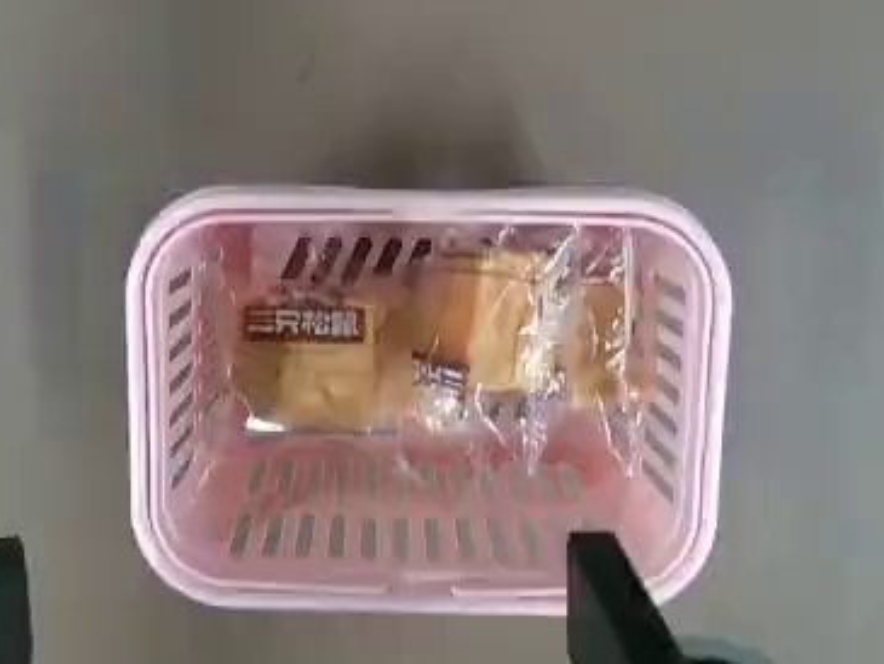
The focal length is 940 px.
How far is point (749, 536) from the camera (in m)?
0.591
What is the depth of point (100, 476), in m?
0.602
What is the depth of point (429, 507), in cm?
52.5
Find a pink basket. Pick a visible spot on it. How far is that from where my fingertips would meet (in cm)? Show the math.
Where the fingertips would meet: pixel (305, 541), depth: about 15.6 cm
Pink basket: pixel (427, 539), depth: about 49.8 cm
Forward = object depth - fingertip depth = 49.8 - 15.6 = 34.2 cm
Right of the fingertips: about 4.6 cm
Down from the fingertips: about 11.9 cm
Straight-line distance = sqrt(forward^2 + right^2 + down^2) = sqrt(34.2^2 + 4.6^2 + 11.9^2) = 36.5 cm
